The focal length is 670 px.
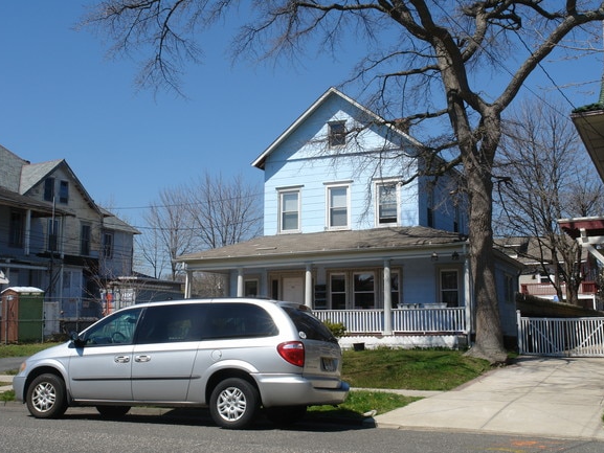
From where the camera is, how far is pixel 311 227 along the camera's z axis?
25.7 m

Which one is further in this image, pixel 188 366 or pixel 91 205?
pixel 91 205

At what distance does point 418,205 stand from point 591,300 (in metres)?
29.0

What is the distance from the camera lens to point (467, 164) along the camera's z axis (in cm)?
1794

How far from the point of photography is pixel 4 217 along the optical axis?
121ft

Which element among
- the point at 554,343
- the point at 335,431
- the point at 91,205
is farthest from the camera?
the point at 91,205

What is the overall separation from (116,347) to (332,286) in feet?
51.9

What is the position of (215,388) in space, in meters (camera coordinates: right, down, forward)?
(-1.17, 2.19, 9.04)

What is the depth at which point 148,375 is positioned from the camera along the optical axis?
940 centimetres

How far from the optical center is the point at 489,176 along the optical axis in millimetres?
17848

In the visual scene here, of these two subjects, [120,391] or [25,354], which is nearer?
[120,391]

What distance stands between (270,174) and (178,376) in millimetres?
17974

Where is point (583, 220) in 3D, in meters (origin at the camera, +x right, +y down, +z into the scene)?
(7.08, -0.16, 16.93)

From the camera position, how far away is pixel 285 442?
805cm

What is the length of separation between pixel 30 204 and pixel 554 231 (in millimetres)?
26919

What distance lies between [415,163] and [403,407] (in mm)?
12527

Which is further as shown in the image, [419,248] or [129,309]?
[419,248]

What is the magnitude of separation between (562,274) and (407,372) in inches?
838

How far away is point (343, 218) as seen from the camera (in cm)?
2533

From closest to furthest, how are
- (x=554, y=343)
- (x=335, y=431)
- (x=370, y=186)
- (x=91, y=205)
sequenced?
(x=335, y=431) < (x=554, y=343) < (x=370, y=186) < (x=91, y=205)

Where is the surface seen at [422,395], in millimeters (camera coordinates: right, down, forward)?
(2217, 3123, 12367)

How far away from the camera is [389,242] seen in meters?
21.9

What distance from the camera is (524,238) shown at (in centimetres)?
3274
